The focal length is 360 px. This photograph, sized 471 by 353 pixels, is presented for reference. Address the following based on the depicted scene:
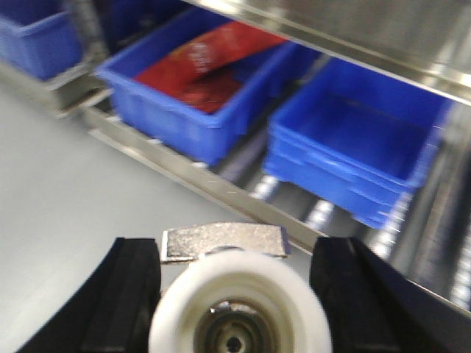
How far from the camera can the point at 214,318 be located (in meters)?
0.103

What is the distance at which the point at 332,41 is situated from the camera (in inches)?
18.34

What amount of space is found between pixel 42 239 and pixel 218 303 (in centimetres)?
102.8

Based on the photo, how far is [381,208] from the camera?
0.803 m

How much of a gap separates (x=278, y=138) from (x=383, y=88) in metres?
0.439

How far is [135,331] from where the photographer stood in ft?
0.268

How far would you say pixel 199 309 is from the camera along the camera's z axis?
0.100m

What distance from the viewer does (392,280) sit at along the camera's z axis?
0.298ft

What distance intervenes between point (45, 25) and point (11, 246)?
0.646 m

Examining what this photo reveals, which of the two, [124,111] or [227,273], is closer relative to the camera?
[227,273]

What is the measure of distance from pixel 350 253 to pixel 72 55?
1.317m

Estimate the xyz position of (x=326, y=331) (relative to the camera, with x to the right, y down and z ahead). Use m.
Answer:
(0.022, 0.040, 0.089)

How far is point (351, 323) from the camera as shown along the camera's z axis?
0.272ft

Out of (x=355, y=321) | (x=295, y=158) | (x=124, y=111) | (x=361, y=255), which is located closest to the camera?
(x=355, y=321)

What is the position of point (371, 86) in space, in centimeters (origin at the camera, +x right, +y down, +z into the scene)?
(39.9, -23.2, 108.3)

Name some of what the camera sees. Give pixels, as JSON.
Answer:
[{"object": "blue box", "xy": [346, 157]}]

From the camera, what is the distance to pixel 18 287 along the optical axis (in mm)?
954

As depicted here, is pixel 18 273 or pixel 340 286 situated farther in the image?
pixel 18 273
